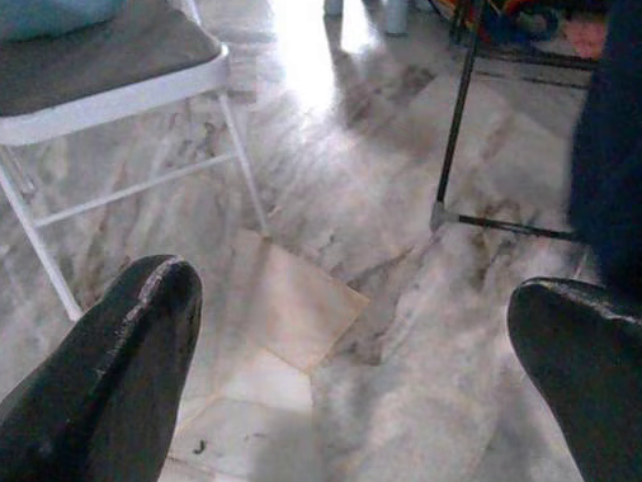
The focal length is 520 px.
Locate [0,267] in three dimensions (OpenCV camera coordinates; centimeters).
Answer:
(-61.9, 5.1, 99.8)

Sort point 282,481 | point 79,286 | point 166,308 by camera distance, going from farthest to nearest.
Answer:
point 79,286
point 282,481
point 166,308

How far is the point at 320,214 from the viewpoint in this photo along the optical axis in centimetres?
111.7

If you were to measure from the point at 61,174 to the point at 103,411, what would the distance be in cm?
127.1

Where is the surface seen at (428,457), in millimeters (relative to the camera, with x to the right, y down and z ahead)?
(163, 329, 764)

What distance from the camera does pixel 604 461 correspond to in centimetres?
7.4

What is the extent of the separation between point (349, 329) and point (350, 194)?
361mm

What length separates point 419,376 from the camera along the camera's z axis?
854 millimetres

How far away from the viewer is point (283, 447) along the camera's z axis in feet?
2.545

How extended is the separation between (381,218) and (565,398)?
103.5 centimetres

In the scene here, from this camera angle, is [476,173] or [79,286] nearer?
[79,286]

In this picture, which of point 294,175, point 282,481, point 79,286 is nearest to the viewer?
point 282,481

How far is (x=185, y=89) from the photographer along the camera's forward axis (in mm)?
800

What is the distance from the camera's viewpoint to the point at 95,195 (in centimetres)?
114.1

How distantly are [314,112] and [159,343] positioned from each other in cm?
135.6

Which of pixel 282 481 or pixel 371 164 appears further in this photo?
pixel 371 164

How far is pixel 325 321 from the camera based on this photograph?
3.040ft

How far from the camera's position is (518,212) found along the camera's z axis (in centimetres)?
113.5

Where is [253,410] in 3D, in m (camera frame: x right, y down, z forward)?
(-0.109, 0.272, 0.815)

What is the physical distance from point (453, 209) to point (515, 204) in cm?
14.6

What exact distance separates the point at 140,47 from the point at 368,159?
594 millimetres

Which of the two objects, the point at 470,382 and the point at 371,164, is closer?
the point at 470,382

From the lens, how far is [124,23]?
885mm
